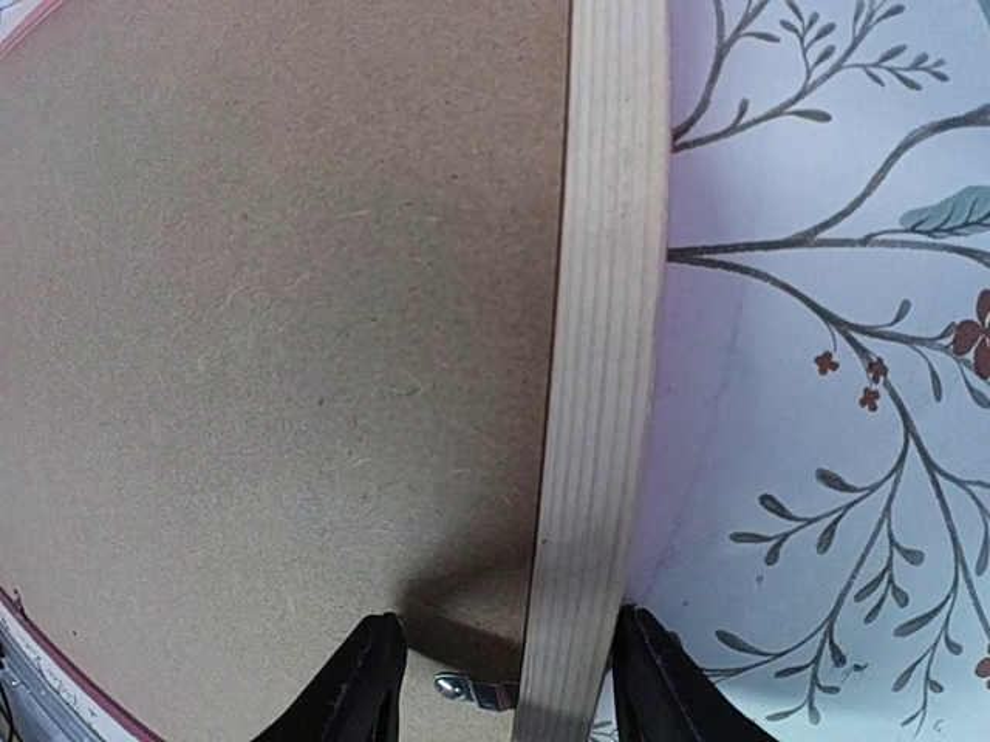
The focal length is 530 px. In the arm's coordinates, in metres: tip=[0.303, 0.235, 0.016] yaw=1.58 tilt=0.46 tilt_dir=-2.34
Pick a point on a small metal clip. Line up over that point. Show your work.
Small metal clip: pixel (492, 696)
Going straight down, the gripper lands at: (514, 622)
Offset right in the picture ~ -0.005 m
Offset up in the picture ~ -0.022 m
Picture right, in the arm's axes = (cos(yaw), sin(yaw)) = (cos(1.58), sin(1.58)) = (-0.009, 1.000)
Picture up, in the arm's axes = (-sin(yaw), cos(yaw)) = (-1.000, -0.009)
Move = offset right * picture right + offset up * picture up = -0.005 * (-0.009, 1.000) + (-0.022) * (-1.000, -0.009) = (0.022, -0.005) m
Goal = tip + move = (0.303, 0.235) + (0.022, -0.005) = (0.325, 0.230) m
Distance to move = sqrt(0.022**2 + (-0.005)**2) = 0.023 m
Lined up before the move (within 0.02 m)? 0.023 >= 0.02, so no
